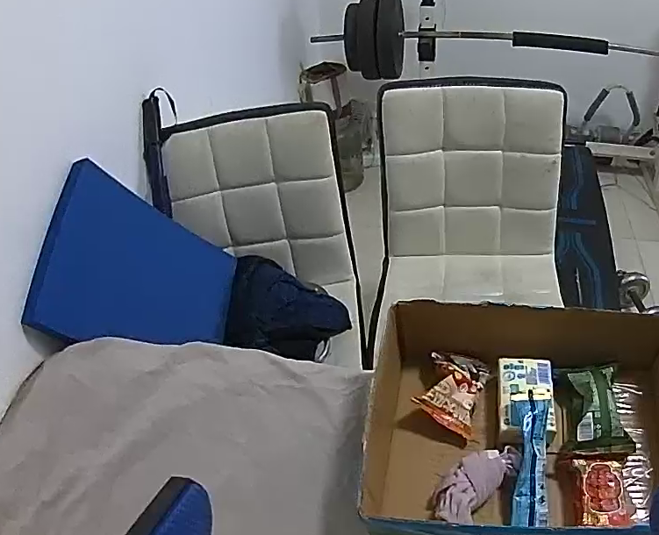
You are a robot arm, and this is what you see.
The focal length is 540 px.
[request] At what distance from the camera does the spot at pixel (218, 292) appear?
[reply] Approx. 1.098 m.
[request] Can you tell if the spot at pixel (583, 452) is more than 0.3 m away from the camera? Write 1 for yes and 0 for no.
[reply] 1
[request] Guess how far the spot at pixel (529, 410) is from the lens.
[reply] Approx. 0.519 m.
[request] Can you tell how far the spot at pixel (532, 512) is from the camera?
[reply] Approx. 0.471 m.
[request] Give the depth of the spot at pixel (522, 239) relative to the camera.
[reply] Approx. 1.177 m.
